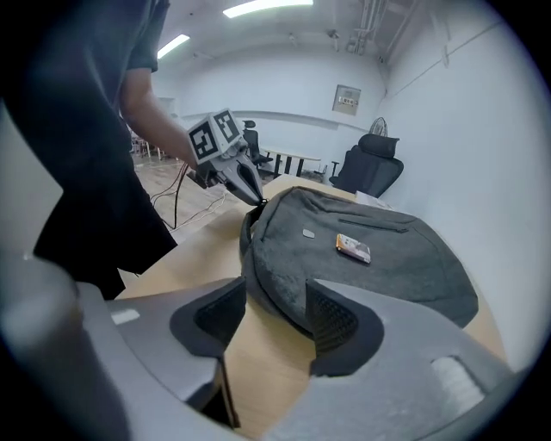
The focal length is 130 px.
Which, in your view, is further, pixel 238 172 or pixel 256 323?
pixel 238 172

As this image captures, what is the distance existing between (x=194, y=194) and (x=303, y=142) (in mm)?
2179

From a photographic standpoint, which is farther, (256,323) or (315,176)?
(315,176)

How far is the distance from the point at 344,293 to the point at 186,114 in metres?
4.63

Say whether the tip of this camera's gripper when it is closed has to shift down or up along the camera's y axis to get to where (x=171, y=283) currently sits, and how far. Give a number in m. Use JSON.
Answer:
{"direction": "down", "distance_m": 0.046}

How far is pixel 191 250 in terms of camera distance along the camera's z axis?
19.8 centimetres

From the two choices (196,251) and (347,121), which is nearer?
(196,251)

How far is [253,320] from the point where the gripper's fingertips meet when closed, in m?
0.08

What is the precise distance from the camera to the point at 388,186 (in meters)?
0.64

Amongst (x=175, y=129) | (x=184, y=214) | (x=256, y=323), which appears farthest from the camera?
(x=184, y=214)

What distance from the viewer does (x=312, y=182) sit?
609mm

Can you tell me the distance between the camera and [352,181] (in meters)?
0.89

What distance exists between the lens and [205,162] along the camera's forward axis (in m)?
0.20

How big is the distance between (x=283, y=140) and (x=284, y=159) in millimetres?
459

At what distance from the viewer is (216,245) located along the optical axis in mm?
216

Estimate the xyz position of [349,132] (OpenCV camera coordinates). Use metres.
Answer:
(1.331, -1.466, 1.897)

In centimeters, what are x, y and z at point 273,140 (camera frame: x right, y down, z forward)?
(-3.9, -153.2, 248.7)

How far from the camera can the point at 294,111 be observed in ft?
6.71

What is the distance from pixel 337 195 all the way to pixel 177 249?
1.870ft

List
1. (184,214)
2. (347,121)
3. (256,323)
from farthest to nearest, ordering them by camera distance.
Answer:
(347,121) → (184,214) → (256,323)

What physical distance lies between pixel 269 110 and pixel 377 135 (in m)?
2.24

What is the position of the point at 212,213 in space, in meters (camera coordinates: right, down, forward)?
(-0.805, -0.017, 1.565)

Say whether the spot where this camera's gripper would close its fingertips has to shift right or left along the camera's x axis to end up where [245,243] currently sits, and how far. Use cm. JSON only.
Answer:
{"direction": "left", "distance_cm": 4.2}

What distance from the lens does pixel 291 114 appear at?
2.10 metres

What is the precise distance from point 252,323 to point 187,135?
0.30 m

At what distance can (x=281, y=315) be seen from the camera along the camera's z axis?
0.441ft

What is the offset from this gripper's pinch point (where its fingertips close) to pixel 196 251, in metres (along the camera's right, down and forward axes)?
(-0.127, 0.010, 0.092)
